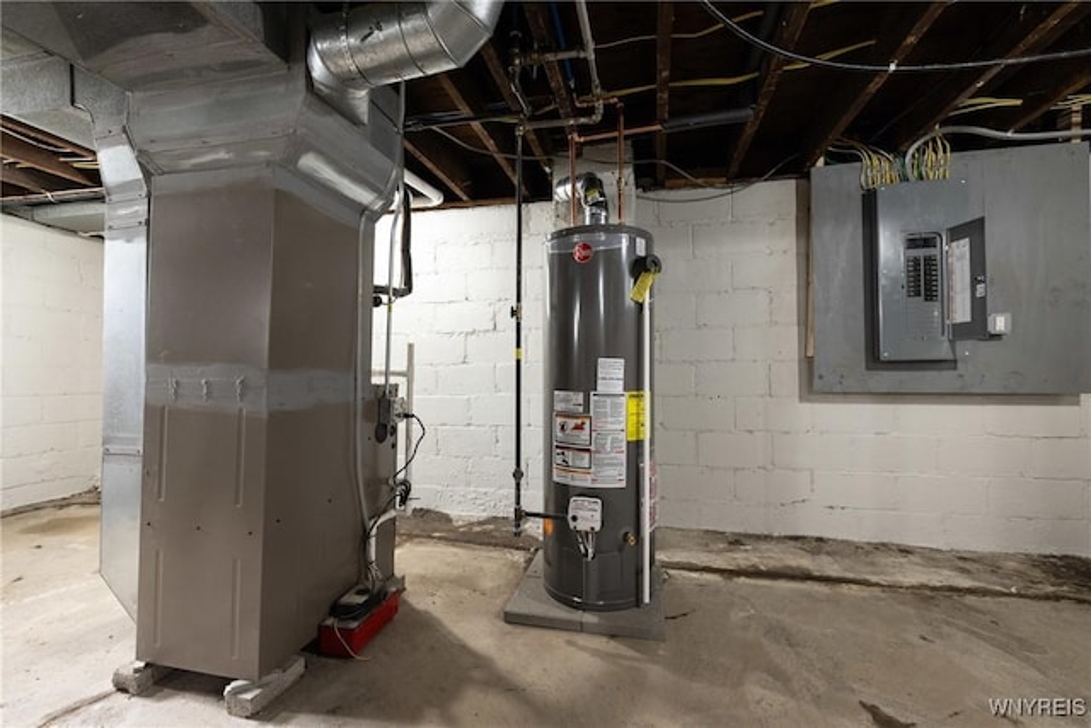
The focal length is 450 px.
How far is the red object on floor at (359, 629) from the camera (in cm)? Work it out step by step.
Edge pixels: (316, 644), (399, 607)
Actual size ≈ 31.0 cm
Size in the image = √((399 − 316)² + (644 − 607)²) = 91 px
Distance from the camera = focal length × actual size / size in the image = 450 × 31.0 / 91 = 153.3 cm
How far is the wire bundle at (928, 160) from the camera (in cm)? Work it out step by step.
Edge pixels: (904, 157), (950, 157)
Actual size ≈ 23.6 cm
Size in the image = 950 − 904 = 46 px
Distance from the camera = focal length × actual size / size in the image = 450 × 23.6 / 46 = 230.9 cm
